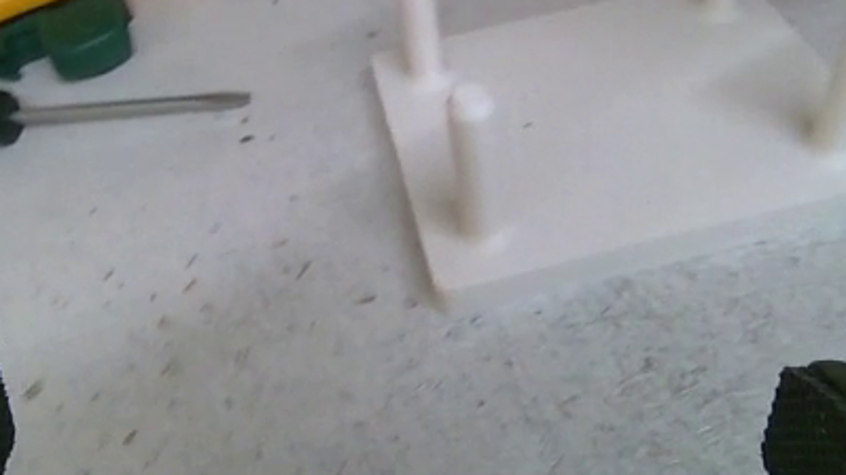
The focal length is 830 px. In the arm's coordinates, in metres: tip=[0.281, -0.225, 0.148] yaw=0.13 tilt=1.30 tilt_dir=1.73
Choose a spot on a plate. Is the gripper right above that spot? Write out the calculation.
Plate: pixel (630, 130)
Going straight down, the gripper lands: below the image
Error right in the image ≈ 0.067 m
Error up in the image ≈ 0.168 m
Image right, in the arm's axes = (cos(yaw), sin(yaw)) = (cos(0.13), sin(0.13)) = (0.992, 0.130)
Image up, in the arm's axes = (-sin(yaw), cos(yaw)) = (-0.130, 0.992)
Move = error right × image right + error up × image up = 0.067 × (0.992, 0.130) + 0.168 × (-0.130, 0.992) = (0.045, 0.175) m
Target = tip + move = (0.281, -0.225) + (0.045, 0.175) = (0.326, -0.050) m
Distance to move = √(0.045² + 0.175²) = 0.181 m
Lined up (within 0.02 m)? 0.181 ≥ 0.02, so no
